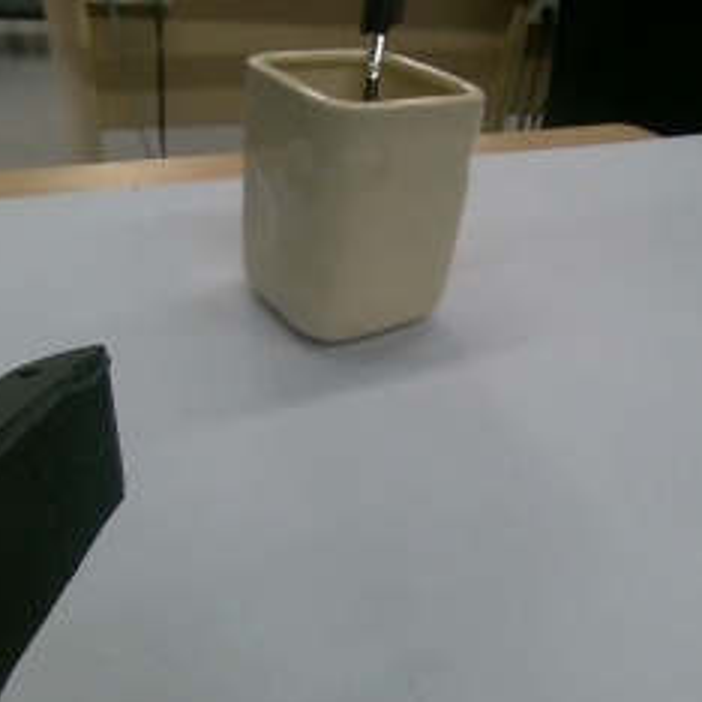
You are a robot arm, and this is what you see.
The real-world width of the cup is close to 3.8 inches.
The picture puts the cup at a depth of 9.4 inches.
